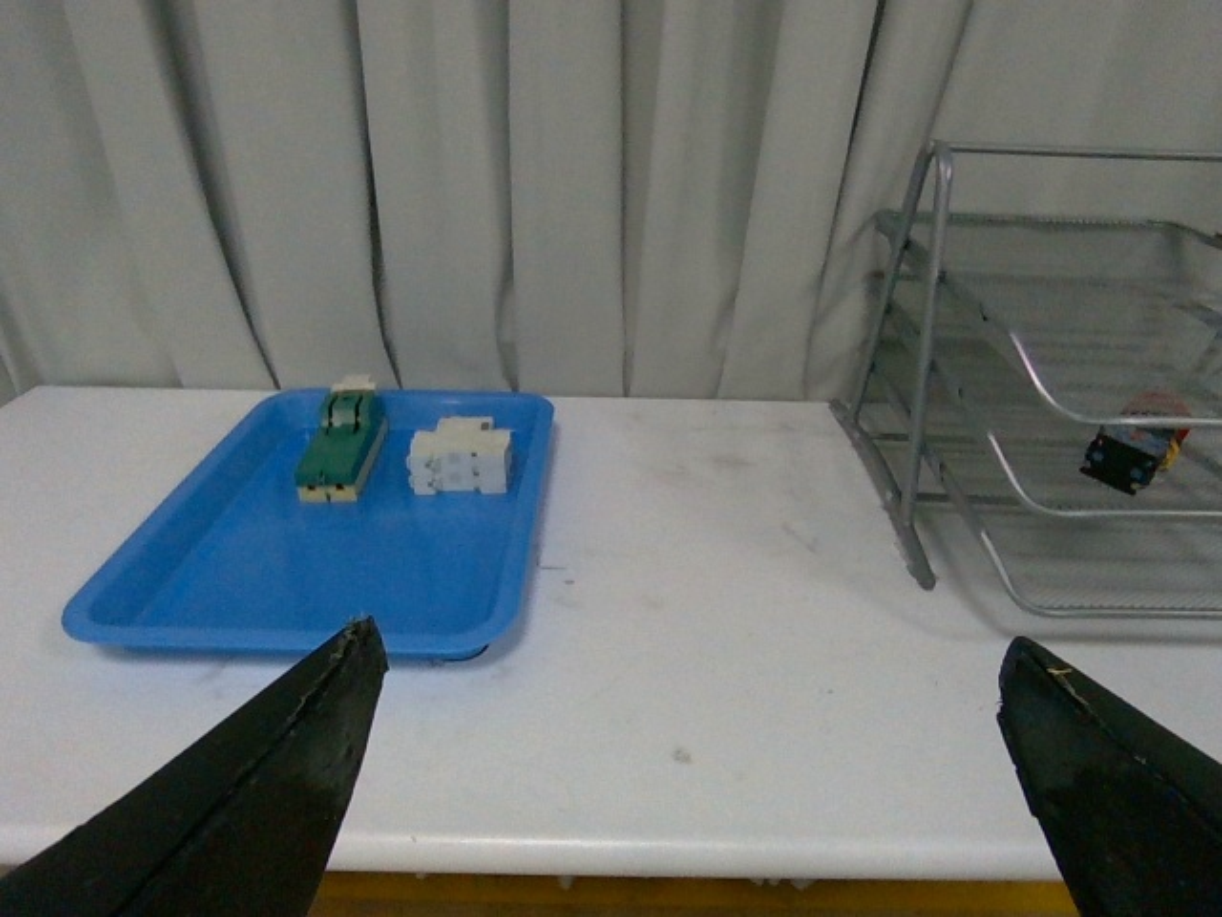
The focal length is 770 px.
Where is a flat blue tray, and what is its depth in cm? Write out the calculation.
Position in the image: (251, 575)
Endpoints: (149, 516), (536, 528)
Size in the image = √((536 − 149)² + (528 − 516)²) = 387 px
Actual size ≈ 26.7 cm
Distance from the camera = focal length × actual size / size in the image = 770 × 26.7 / 387 = 53.1 cm
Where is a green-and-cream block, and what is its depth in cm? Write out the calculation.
Position in the image: (340, 446)
Endpoints: (316, 433), (375, 457)
Size in the image = √((375 − 316)² + (457 − 433)²) = 64 px
Actual size ≈ 5.3 cm
Distance from the camera = focal length × actual size / size in the image = 770 × 5.3 / 64 = 63.8 cm
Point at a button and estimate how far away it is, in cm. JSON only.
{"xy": [1137, 453], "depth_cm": 46.1}
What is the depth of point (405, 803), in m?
0.369
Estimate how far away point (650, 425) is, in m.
0.709
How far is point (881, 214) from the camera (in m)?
0.635
